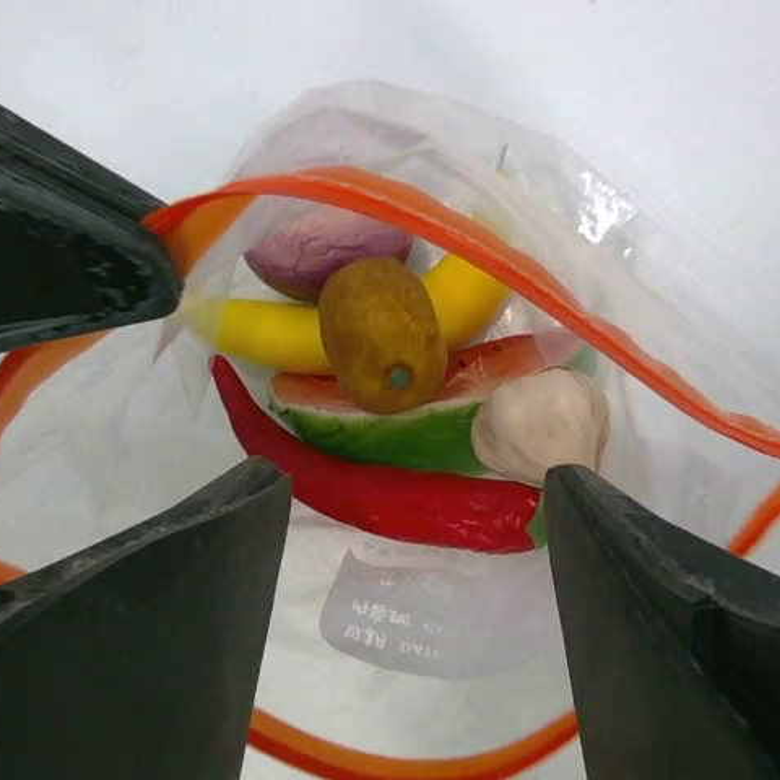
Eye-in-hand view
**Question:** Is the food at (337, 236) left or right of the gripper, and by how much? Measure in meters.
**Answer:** Left by 0.033 m.

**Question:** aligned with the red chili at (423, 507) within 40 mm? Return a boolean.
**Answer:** False

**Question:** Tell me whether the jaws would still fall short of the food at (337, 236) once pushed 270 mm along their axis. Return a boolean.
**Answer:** False

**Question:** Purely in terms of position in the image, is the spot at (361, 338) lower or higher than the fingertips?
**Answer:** Higher.

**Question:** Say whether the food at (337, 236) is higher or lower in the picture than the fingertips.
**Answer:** Higher.

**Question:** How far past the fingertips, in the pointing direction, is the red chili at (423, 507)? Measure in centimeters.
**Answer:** 4.8 cm.

